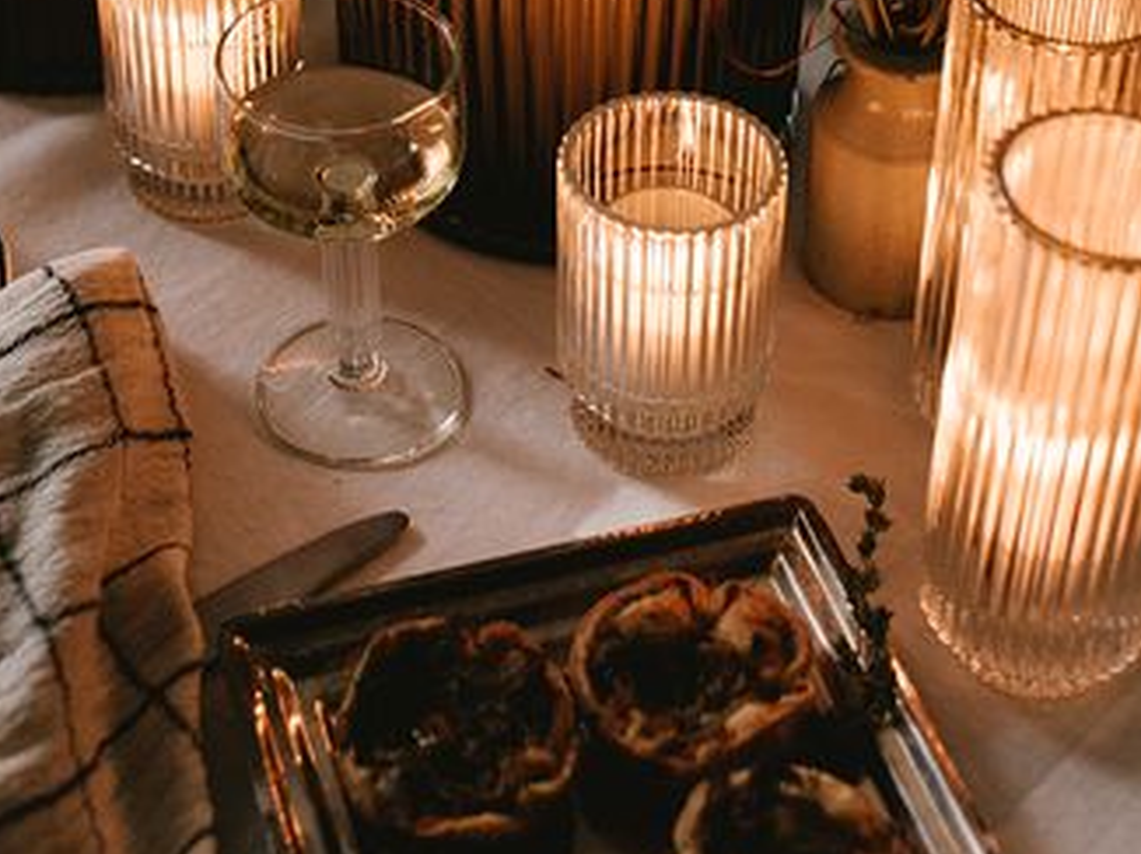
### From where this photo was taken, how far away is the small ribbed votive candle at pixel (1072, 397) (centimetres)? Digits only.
102

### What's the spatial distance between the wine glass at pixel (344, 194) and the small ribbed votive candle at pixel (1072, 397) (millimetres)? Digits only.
200

